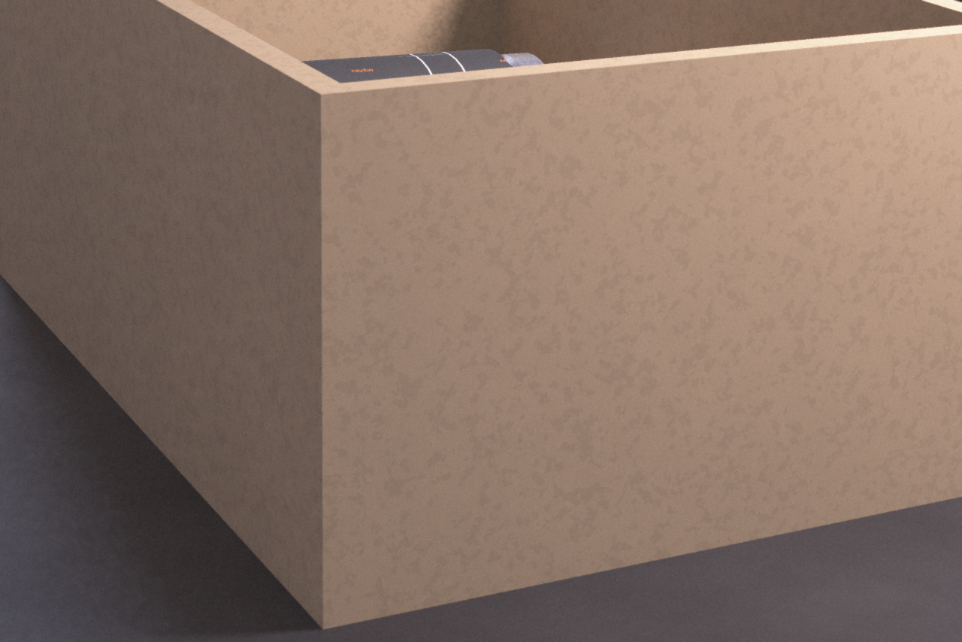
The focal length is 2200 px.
(1) From this vantage point, how far off is the spot at (333,70)?
[A] 0.876 m [B] 2.176 m [C] 3.430 m [D] 1.381 m
Solution: A
(2) How far back from the lens is the spot at (606,385)?
[A] 1.445 m [B] 0.704 m
Solution: B
(3) Estimate the camera's range to the spot at (657,573).
[A] 0.726 m [B] 0.497 m
Solution: A
(4) Estimate depth: the spot at (549,299).
[A] 1.144 m [B] 0.409 m [C] 0.684 m
Solution: C
(5) I'd like the distance from the camera to the spot at (848,157).
[A] 1.092 m [B] 0.720 m
Solution: B
